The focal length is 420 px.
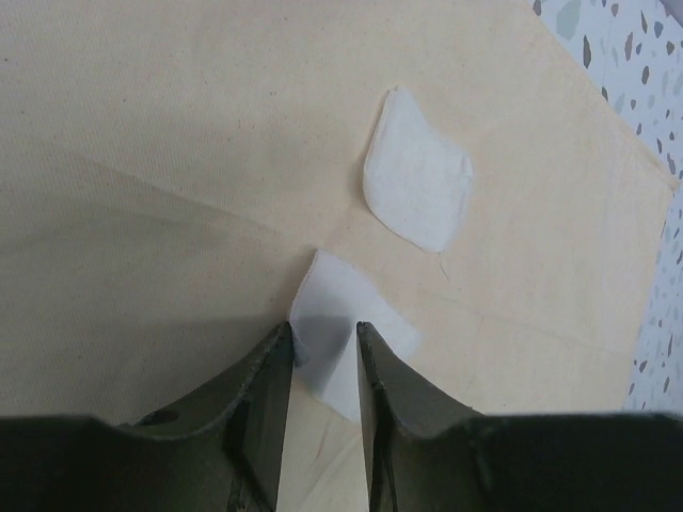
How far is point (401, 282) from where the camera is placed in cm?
17.9

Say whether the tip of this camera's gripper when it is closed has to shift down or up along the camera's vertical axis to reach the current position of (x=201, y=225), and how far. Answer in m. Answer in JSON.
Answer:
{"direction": "up", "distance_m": 0.035}

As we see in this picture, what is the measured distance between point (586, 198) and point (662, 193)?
146 mm

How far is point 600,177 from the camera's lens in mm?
283

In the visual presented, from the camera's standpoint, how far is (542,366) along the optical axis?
26.5 cm

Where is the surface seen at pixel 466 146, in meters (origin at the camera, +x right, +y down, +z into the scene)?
(0.055, -0.053, 0.194)

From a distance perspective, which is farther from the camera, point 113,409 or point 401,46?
point 401,46

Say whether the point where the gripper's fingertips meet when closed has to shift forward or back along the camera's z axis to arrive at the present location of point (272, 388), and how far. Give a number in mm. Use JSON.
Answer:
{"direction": "back", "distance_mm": 47}

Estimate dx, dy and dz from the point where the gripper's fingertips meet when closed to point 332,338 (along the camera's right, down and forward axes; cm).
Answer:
(0.2, 0.6, 1.1)

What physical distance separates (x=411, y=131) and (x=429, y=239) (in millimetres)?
47

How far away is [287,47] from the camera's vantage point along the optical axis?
133 millimetres

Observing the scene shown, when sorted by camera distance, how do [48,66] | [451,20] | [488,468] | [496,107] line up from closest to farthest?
[488,468]
[48,66]
[451,20]
[496,107]

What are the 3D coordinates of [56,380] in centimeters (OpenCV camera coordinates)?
(-7.6, 3.1, 10.6)

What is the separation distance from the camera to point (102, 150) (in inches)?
4.17

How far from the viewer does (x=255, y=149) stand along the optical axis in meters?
0.130

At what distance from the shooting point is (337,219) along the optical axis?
0.507 ft

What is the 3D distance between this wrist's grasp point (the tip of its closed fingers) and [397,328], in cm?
4.3

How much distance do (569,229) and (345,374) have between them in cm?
18.6

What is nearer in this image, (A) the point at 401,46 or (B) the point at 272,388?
(B) the point at 272,388

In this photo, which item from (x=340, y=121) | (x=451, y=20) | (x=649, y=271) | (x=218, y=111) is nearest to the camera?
(x=218, y=111)

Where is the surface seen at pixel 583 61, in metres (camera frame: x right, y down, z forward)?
(0.151, -0.128, 0.265)

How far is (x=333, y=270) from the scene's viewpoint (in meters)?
0.155

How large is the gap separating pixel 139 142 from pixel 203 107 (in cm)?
2.1

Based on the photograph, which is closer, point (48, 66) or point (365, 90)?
point (48, 66)

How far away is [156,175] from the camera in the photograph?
0.114 metres

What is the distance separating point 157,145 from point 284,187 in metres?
0.040
